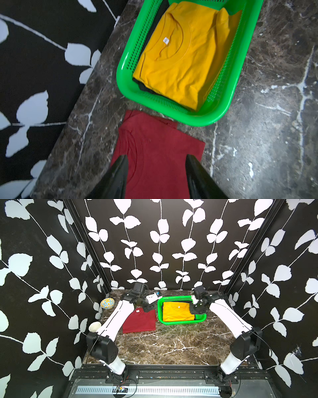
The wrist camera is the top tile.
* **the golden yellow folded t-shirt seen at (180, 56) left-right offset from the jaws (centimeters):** right: 6.3
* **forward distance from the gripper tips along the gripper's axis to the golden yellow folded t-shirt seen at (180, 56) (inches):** 9.8
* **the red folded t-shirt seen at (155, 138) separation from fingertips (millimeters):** 234
